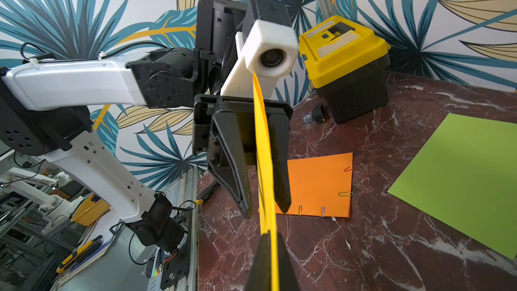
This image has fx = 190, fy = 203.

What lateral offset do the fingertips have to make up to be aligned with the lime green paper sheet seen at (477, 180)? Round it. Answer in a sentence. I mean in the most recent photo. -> In the left-right direction, the lime green paper sheet seen at (477, 180) is displaced from the claw by 32 cm right.
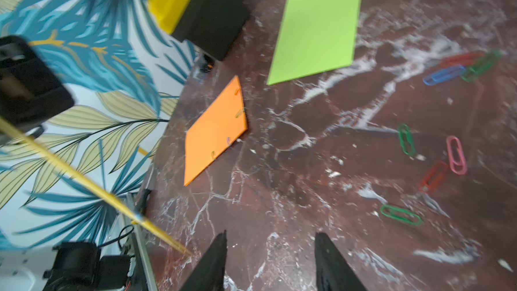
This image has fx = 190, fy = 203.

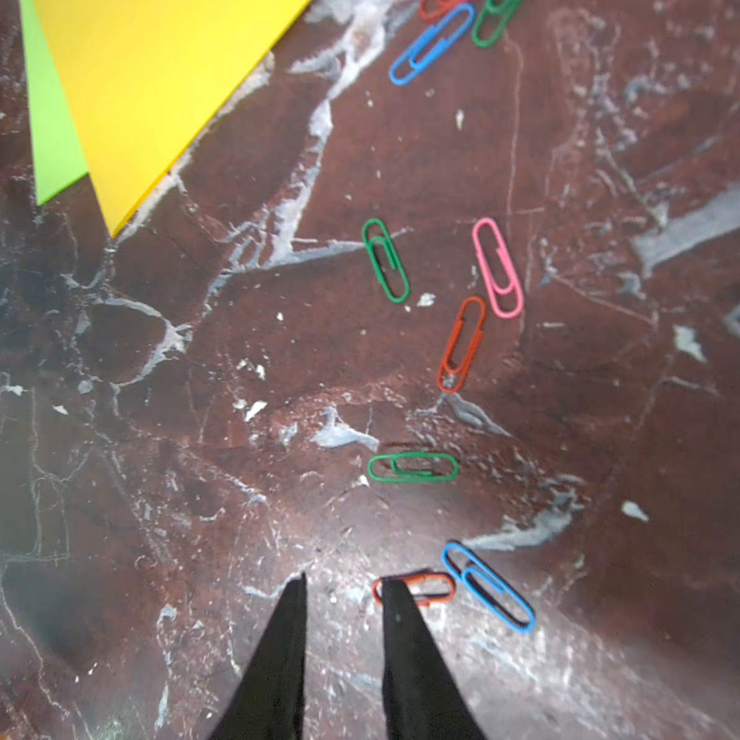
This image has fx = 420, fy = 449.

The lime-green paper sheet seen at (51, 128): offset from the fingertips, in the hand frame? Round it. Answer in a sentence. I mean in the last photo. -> Relative to the gripper's fingertips, the lime-green paper sheet seen at (51, 128) is positioned 17 cm left, 9 cm up and 21 cm forward.
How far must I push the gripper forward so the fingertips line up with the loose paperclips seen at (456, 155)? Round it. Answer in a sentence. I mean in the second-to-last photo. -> Along where the gripper points, the separation between its tips and the loose paperclips seen at (456, 155) is 7 cm.
